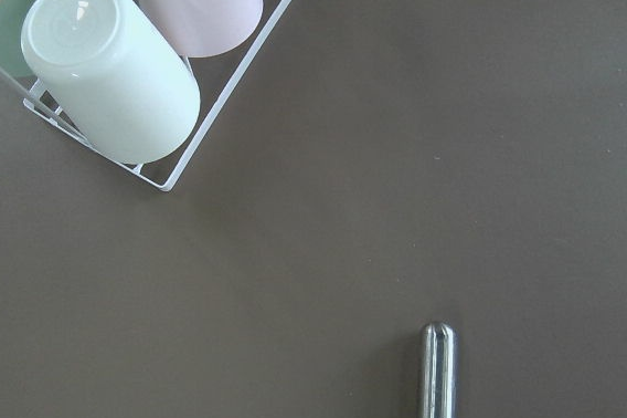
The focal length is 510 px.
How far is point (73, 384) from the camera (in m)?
0.369
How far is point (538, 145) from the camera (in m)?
0.381
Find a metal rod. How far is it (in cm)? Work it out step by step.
Pixel: (439, 343)
Endpoints: (420, 404), (454, 405)
Span in pixels = √((454 - 420)² + (405 - 404)²) = 34 px
Real span ≈ 2.2 cm
Depth = focal length · real span / span in pixels = 510 · 2.2 / 34 = 33.0 cm
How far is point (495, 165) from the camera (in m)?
0.380
